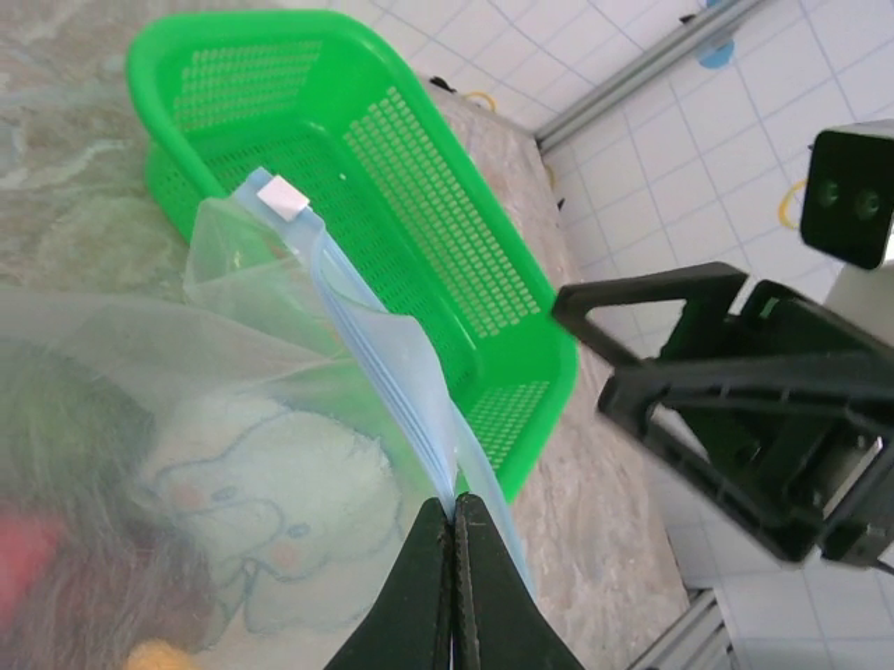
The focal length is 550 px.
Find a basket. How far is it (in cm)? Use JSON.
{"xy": [299, 94], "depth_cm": 47.3}
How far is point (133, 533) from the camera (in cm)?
25.9
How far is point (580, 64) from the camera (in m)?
0.787
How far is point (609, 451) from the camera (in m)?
0.687
